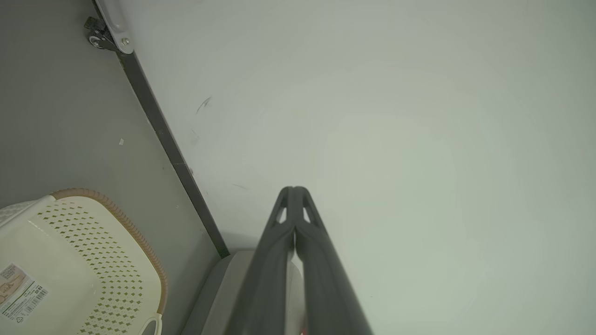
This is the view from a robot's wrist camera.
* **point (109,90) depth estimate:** 485 millimeters
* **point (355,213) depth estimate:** 707 millimeters
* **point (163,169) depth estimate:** 635 millimeters
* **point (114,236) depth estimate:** 358 millimeters
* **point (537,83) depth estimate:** 443 millimeters
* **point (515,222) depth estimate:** 658 millimeters
